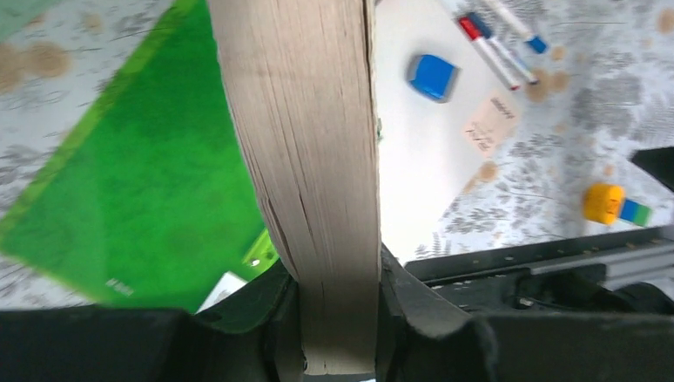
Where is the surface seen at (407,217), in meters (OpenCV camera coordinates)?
(0.088, 0.033, 0.467)

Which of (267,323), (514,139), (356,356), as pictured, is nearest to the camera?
(267,323)

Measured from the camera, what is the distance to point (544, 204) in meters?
0.566

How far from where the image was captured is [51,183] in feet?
1.146

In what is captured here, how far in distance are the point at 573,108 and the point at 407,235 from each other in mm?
333

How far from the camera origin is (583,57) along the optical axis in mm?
544

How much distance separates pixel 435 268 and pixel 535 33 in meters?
0.350

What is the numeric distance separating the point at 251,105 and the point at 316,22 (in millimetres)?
19

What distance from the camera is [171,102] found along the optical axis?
0.371 m

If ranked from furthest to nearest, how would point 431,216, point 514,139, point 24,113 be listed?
point 514,139 > point 431,216 > point 24,113

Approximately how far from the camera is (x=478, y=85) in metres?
0.483

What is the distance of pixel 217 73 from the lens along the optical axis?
38.0 centimetres

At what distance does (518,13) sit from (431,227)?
307 millimetres

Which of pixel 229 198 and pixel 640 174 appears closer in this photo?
pixel 229 198

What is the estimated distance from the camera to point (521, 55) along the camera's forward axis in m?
0.506

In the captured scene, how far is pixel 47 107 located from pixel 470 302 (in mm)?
556

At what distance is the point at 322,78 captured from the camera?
70mm

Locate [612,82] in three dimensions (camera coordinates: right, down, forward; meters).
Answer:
(0.431, -0.169, 0.572)

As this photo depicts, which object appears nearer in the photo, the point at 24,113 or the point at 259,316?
the point at 259,316

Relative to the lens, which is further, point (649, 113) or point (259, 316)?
point (649, 113)

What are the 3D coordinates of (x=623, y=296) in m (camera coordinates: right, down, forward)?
(0.386, 0.142, 0.486)

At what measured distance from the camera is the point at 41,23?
13.00 inches

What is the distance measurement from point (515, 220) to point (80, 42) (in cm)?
56.9
